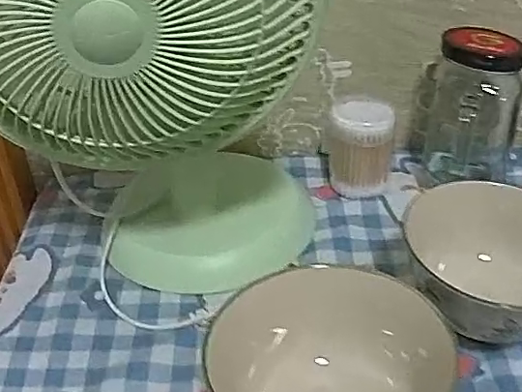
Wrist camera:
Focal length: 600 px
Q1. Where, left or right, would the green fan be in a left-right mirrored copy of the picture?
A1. right

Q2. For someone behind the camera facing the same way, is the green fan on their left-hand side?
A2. yes

